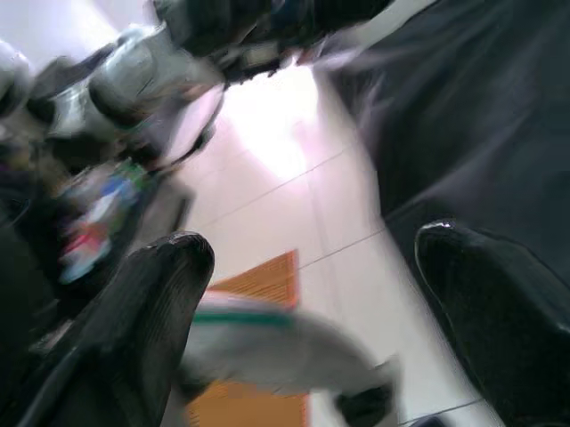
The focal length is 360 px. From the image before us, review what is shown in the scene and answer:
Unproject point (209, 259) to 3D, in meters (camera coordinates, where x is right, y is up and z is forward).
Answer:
(-0.021, -0.015, 0.102)

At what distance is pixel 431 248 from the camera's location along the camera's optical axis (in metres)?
0.093

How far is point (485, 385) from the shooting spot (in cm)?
7.2

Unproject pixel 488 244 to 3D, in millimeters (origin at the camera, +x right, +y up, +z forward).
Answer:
(43, -8, 76)

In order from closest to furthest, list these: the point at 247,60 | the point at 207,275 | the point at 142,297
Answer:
the point at 142,297
the point at 207,275
the point at 247,60

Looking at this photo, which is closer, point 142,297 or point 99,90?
point 142,297

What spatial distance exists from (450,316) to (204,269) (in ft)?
0.210

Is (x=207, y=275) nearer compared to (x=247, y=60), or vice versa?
(x=207, y=275)

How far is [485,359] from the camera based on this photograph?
7.4cm

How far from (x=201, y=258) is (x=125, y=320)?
35 millimetres

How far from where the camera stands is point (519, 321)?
6.6 cm

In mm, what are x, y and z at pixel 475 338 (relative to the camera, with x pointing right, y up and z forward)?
(41, -28, 78)

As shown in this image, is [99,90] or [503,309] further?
[99,90]

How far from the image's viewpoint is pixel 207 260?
0.329 feet

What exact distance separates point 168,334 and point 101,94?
289 millimetres

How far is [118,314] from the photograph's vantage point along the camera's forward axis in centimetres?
6.3

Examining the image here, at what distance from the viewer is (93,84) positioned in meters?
0.301

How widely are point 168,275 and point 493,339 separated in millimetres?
68

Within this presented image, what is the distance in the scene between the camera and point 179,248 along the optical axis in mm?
85

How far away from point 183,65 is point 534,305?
0.280 meters

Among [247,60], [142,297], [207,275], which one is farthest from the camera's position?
[247,60]

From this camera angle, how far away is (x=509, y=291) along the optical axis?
0.068 m
